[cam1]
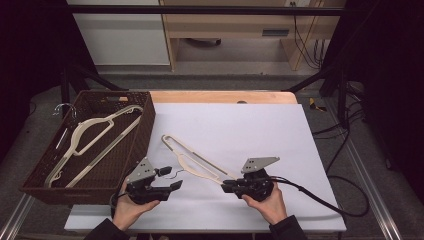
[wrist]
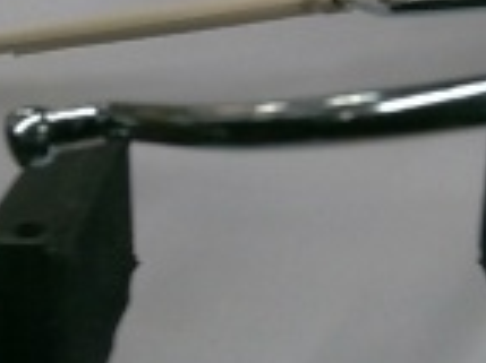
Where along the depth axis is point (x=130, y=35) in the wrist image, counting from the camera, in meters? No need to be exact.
0.26 m
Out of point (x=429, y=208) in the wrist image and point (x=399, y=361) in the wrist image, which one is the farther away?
point (x=429, y=208) in the wrist image
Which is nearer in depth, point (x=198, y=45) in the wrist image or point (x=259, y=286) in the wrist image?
point (x=259, y=286) in the wrist image
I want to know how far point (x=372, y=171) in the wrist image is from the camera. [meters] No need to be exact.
0.24 m
